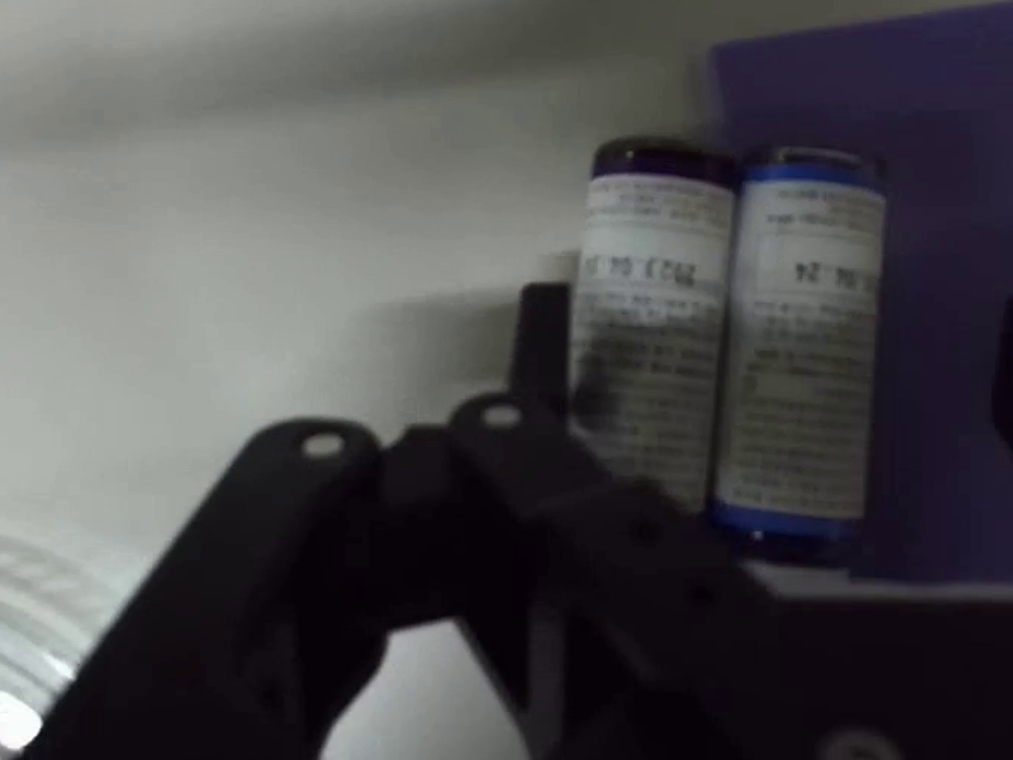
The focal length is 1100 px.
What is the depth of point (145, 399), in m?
0.176
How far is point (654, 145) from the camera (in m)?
0.171
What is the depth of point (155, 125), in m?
0.183
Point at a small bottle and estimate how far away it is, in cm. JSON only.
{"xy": [789, 468], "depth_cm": 16.1}
